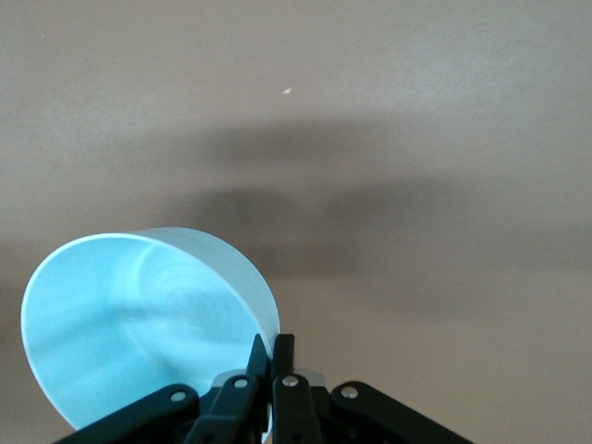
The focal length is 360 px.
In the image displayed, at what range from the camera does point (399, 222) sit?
281mm

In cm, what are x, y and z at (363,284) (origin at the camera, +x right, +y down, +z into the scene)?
(5.5, 5.1, 30.0)

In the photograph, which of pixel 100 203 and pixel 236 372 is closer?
pixel 236 372

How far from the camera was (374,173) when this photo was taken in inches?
10.85

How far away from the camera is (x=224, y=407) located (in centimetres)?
10.4

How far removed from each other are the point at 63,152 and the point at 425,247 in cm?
33.0

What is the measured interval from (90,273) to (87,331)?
0.105 ft

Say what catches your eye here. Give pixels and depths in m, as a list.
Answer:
- blue bowl (139, 319): 0.194 m

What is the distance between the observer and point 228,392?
112 mm

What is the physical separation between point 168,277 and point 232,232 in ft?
0.424

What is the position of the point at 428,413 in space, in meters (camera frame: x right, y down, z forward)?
(0.118, 0.172, 0.320)

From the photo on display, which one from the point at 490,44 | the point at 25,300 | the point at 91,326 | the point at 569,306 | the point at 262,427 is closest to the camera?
the point at 262,427

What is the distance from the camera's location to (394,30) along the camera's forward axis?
246 mm

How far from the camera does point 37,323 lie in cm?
15.7

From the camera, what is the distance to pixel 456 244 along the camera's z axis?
276 mm

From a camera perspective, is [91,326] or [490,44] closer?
[91,326]

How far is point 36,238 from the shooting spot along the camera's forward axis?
35.9 centimetres

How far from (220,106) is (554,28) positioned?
236 mm
